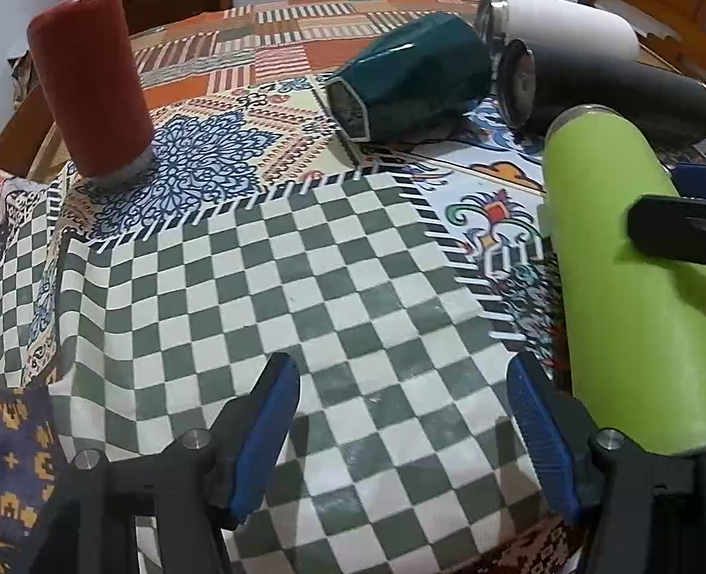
<question>camera to the point at (x=145, y=342) longer than camera to the point at (x=375, y=30)?
(A) Yes (B) No</question>
<answer>(B) No</answer>
<question>How far is the point at (x=538, y=321) from me, looking through this camera?
(A) 32.7 cm (B) 15.5 cm</question>
<answer>(B) 15.5 cm</answer>
<question>Quick check: how far is the point at (x=419, y=1) from the point at (x=512, y=312)?
(A) 78.6 cm (B) 128.0 cm</question>
<answer>(B) 128.0 cm</answer>
<question>How much farther than the point at (x=512, y=312) is the point at (x=419, y=1) from the camera?
(A) 22.4 cm (B) 44.3 cm (C) 173.8 cm (D) 87.8 cm</question>
<answer>(D) 87.8 cm</answer>
<question>Please report the distance between the lens and the point at (x=537, y=451).
(A) 13.7 cm (B) 8.4 cm</question>
<answer>(B) 8.4 cm</answer>
<question>How far away from the viewer does the point at (x=463, y=214) sit?
(A) 174.4 cm (B) 19.6 cm (C) 84.1 cm (D) 40.6 cm</question>
<answer>(B) 19.6 cm</answer>
